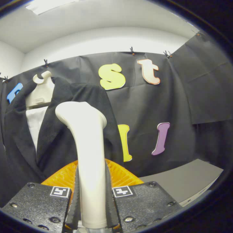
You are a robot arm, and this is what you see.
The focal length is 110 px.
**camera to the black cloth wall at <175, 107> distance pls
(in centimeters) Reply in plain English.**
Seen from the camera, the black cloth wall at <175, 107> lies at a depth of 80.4 centimeters.

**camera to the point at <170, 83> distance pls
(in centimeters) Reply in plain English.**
Seen from the camera, the point at <170, 83> lies at a depth of 80.7 centimeters.

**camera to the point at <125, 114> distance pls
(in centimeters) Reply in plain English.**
Seen from the camera, the point at <125, 114> lies at a depth of 71.9 centimeters.

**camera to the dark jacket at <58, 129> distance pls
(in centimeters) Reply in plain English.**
Seen from the camera, the dark jacket at <58, 129> lies at a depth of 22.1 centimeters.

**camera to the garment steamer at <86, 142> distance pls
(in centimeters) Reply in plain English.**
Seen from the camera, the garment steamer at <86, 142> lies at a depth of 11.4 centimeters.

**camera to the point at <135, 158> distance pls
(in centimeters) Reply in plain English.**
Seen from the camera, the point at <135, 158> lies at a depth of 71.1 centimeters.

